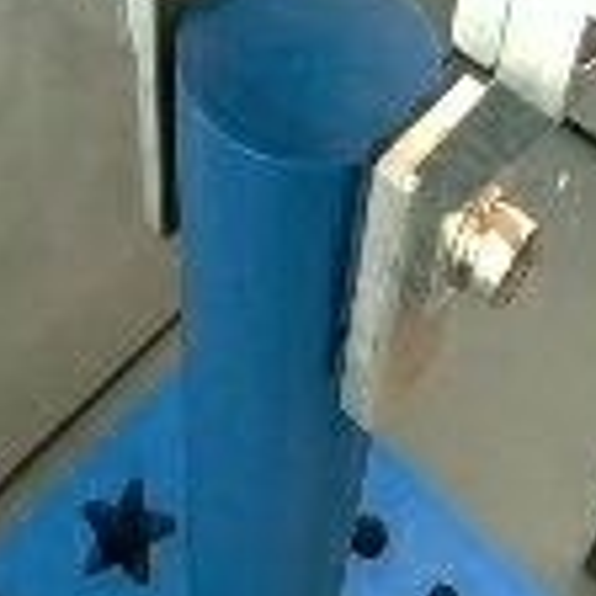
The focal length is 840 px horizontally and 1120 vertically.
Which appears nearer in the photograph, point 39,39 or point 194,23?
point 194,23

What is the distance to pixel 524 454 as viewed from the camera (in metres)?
0.474

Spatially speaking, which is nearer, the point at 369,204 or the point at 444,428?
the point at 369,204

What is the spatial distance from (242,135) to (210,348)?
0.033 m

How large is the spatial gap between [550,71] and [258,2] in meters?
0.050

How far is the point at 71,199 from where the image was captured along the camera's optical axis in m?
0.466

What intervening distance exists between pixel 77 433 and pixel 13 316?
0.060 m

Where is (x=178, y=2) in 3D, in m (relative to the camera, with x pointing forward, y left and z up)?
(0.133, 0.019, 0.034)

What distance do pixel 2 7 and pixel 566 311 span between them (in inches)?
14.01

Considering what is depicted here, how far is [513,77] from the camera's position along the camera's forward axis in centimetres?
11.1

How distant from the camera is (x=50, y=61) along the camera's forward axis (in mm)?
464

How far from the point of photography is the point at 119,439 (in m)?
0.407

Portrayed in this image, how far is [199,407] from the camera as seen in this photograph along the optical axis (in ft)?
0.496

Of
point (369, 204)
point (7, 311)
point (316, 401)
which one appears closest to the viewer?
point (369, 204)

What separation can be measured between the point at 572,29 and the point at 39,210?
393 millimetres

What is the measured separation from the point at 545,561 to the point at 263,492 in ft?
1.067

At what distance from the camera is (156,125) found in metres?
0.139

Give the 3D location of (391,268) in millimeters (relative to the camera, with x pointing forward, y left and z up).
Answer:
(118, -13, 3)

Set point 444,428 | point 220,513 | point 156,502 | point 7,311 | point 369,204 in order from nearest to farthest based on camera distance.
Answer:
point 369,204 < point 220,513 < point 156,502 < point 7,311 < point 444,428

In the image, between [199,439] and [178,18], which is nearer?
[178,18]

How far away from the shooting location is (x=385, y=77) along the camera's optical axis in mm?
128

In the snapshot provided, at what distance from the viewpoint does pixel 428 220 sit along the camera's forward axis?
116 mm

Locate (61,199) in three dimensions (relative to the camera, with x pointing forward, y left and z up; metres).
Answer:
(0.463, 0.132, 0.041)
